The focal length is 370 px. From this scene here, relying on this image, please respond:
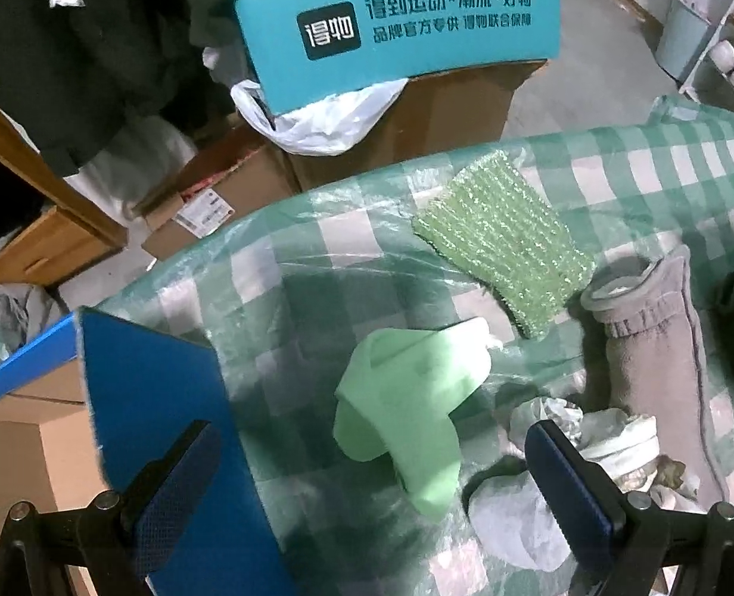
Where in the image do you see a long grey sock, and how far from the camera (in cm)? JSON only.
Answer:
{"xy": [655, 355], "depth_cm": 14.4}

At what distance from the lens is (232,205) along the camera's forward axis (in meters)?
0.55

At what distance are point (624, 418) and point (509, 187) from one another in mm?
149

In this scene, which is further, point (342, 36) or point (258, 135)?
point (258, 135)

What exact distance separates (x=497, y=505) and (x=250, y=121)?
1.239 feet

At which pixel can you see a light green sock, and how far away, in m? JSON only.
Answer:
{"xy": [410, 391], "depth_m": 0.156}

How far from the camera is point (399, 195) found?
217mm

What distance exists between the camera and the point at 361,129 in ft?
1.11

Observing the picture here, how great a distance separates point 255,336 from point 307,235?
0.07 m

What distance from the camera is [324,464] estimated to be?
0.18 meters

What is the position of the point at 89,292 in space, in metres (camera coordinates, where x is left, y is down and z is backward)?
(0.645, -0.023, -0.668)

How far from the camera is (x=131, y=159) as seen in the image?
0.49 meters

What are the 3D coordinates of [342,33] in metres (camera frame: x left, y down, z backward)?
(0.023, -0.242, -0.268)

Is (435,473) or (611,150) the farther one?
(611,150)

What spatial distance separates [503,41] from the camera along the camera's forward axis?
1.005ft

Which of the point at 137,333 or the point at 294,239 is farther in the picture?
the point at 294,239

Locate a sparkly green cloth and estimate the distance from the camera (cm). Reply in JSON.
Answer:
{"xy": [500, 236], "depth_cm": 20.2}

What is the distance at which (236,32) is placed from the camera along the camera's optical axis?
250mm

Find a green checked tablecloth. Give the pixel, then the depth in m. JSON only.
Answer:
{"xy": [672, 189], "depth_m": 0.214}

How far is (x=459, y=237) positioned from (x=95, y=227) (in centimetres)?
71.5

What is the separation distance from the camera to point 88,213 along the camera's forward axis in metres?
0.55
